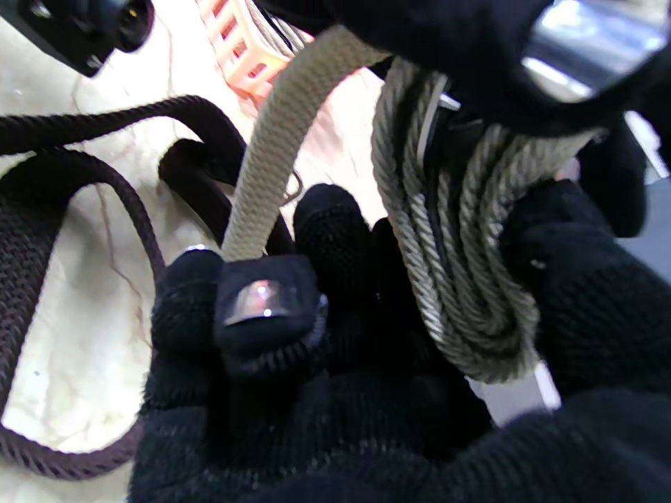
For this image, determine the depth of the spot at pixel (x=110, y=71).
10.1 inches
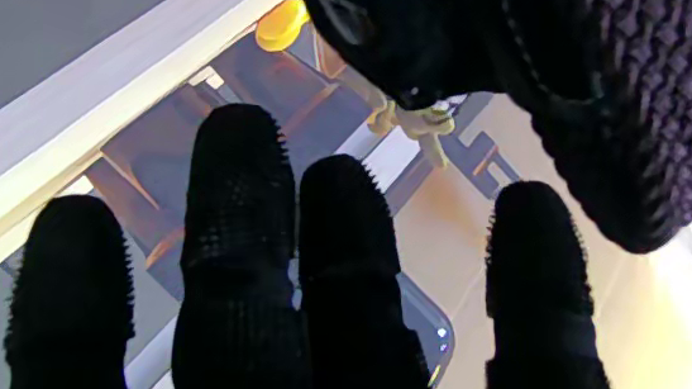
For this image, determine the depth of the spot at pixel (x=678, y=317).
23.1 inches
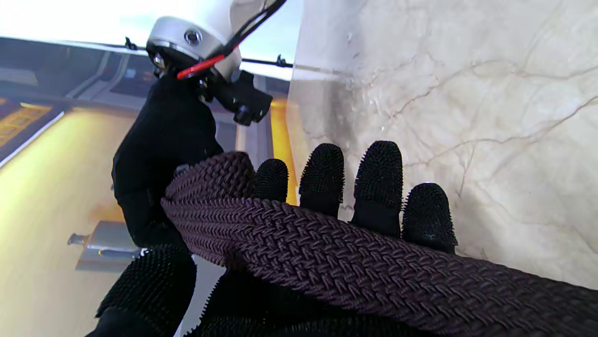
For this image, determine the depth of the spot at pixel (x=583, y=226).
4.7 inches
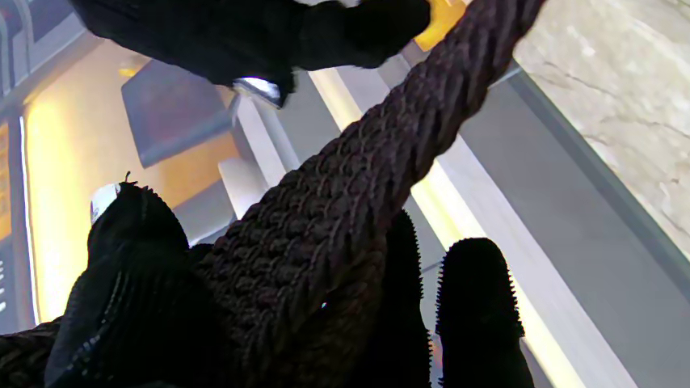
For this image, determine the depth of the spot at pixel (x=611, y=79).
13.2 inches
